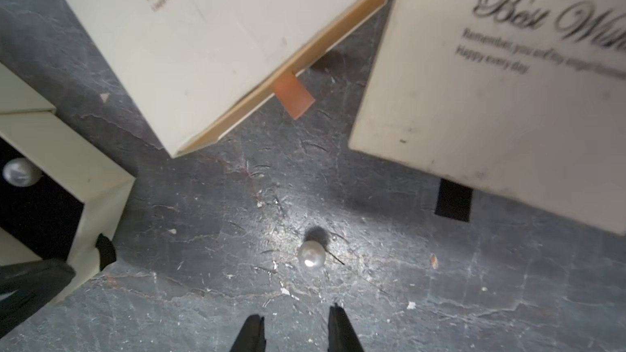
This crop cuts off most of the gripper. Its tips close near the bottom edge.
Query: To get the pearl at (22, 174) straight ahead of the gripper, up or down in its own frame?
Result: Up.
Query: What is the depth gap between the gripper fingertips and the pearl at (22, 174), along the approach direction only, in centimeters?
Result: 5.8 cm.
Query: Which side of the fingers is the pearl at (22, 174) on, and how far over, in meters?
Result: 0.134 m left.
